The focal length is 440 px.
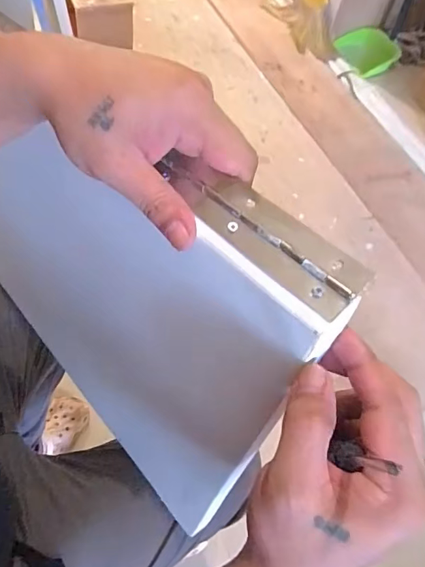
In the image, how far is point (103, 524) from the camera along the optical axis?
41.3 centimetres

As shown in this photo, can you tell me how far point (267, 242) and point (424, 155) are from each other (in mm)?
1849

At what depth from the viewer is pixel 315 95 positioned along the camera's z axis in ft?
6.487

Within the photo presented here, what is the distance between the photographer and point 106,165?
250 mm

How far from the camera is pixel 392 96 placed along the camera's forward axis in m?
2.081

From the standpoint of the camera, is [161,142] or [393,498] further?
[161,142]

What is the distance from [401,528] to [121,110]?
0.249 meters

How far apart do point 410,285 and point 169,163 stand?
53.78 inches

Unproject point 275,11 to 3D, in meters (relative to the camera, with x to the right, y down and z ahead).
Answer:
(0.269, -1.272, 2.289)

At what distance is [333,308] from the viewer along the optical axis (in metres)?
0.220

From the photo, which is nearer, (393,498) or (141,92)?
(393,498)

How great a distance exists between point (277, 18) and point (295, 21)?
0.122 m

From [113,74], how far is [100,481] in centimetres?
38.6

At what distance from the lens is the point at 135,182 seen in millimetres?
252

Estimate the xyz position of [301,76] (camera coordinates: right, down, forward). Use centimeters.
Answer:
(34.9, -84.9, 200.5)

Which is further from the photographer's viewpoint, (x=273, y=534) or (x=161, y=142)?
(x=161, y=142)

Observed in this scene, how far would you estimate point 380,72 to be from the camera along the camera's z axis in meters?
2.154

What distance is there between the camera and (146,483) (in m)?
0.449

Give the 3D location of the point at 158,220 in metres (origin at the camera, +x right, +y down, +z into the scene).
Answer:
(-0.035, -0.034, 0.258)

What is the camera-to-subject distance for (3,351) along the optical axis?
541mm

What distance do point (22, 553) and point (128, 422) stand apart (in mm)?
159
